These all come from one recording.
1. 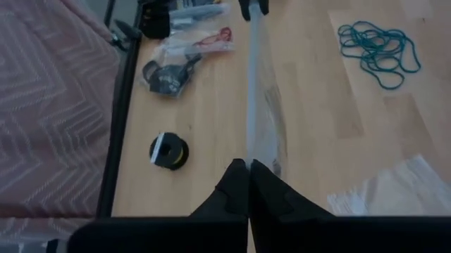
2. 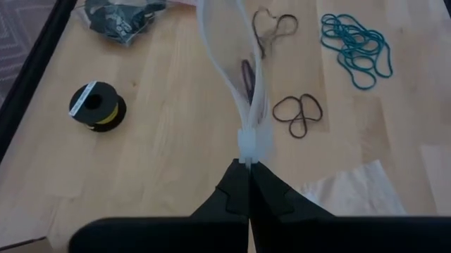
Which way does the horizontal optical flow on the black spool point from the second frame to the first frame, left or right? Right
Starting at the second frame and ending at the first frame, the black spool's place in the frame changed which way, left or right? Right
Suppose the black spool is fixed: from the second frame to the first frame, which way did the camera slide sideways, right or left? Left
